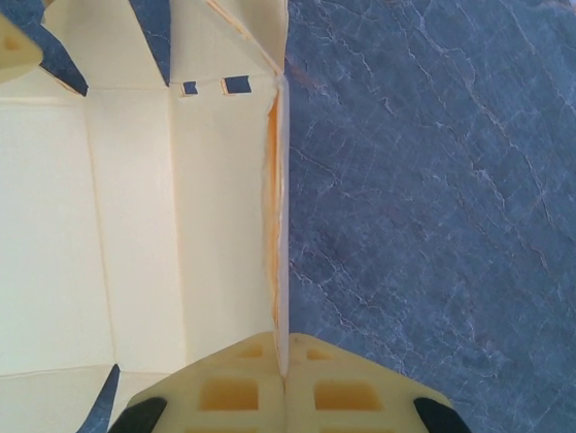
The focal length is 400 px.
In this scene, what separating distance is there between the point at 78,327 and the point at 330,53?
223 millimetres

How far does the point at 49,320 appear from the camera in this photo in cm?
20.7

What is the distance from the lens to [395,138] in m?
0.281

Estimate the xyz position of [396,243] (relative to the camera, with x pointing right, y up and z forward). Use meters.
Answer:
(0.076, -0.019, 0.284)

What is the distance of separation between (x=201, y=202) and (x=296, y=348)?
0.406 ft

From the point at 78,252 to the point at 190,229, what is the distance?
0.191 feet

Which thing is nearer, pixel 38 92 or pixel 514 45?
pixel 38 92

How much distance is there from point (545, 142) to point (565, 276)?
113mm

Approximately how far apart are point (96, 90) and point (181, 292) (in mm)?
110

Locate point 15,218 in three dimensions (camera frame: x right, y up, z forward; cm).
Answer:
(-13.4, -0.1, 19.7)

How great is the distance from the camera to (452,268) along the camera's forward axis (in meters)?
0.300

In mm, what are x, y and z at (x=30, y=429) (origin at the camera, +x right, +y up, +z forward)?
(-127, -105, 201)

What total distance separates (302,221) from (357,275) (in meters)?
0.055

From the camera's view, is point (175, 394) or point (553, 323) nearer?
point (175, 394)

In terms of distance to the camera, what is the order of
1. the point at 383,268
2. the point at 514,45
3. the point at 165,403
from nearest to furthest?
the point at 165,403
the point at 383,268
the point at 514,45

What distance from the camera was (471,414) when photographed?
12.15 inches

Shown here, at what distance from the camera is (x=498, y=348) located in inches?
12.39

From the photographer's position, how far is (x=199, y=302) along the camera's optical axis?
0.683ft

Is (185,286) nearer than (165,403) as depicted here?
No

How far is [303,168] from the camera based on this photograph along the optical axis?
26.2cm

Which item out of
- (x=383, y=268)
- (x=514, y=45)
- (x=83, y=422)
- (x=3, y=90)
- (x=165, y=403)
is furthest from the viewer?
(x=514, y=45)

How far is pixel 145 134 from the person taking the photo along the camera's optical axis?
201 mm

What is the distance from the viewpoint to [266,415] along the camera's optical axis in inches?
2.44
